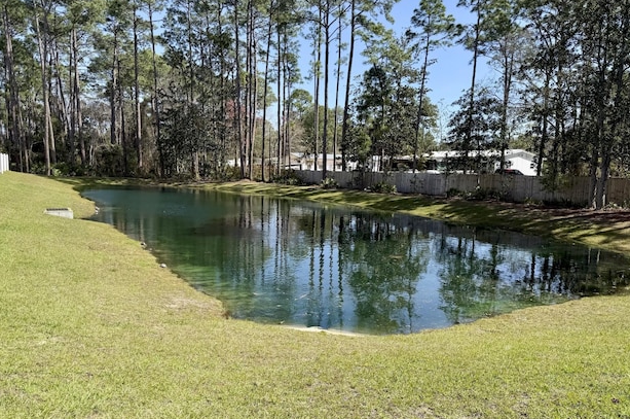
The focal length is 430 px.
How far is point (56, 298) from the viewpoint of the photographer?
7.33 metres

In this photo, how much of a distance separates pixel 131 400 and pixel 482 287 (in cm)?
1067

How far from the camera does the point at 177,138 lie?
4679 cm

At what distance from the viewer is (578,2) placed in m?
23.2

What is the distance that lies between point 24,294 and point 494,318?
356 inches

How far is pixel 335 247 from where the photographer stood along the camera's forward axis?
17691mm

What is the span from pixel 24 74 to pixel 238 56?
85.4ft

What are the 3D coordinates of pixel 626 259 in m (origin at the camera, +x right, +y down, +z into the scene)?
(11.42, 1.85, 16.05)

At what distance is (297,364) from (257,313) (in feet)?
13.6

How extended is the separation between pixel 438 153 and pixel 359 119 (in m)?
15.5

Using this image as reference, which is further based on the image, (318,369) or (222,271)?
(222,271)

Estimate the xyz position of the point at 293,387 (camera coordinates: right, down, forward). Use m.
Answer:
(-0.24, 2.00, 4.91)

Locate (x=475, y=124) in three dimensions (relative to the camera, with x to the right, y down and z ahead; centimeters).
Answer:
(1116, -594, 3030)

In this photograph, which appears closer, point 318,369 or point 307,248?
point 318,369

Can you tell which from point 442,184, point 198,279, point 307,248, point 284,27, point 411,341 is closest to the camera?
point 411,341

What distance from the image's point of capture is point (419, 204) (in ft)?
102

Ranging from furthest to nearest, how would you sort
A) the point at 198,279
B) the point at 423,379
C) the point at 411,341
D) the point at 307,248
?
the point at 307,248 → the point at 198,279 → the point at 411,341 → the point at 423,379

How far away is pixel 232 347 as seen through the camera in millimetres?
6301

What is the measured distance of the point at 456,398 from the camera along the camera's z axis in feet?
15.3

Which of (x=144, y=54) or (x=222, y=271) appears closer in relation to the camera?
(x=222, y=271)

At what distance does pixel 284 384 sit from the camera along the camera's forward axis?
16.4 feet

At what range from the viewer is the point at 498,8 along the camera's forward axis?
3104 centimetres

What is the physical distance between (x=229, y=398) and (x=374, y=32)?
127 feet
